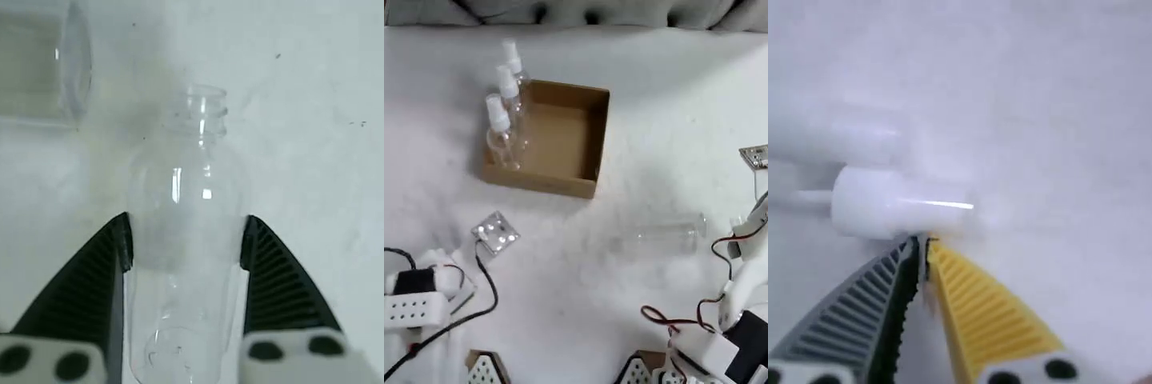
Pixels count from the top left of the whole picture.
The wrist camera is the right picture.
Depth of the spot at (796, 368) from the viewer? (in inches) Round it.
It's about 3 in away.
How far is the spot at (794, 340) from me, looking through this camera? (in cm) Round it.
Looks like 8 cm.
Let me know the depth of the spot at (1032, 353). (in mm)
Roughly 83 mm from the viewpoint.
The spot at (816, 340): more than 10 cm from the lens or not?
no
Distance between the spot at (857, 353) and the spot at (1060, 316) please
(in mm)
Around 92 mm.
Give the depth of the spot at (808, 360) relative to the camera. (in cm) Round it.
That's 8 cm.
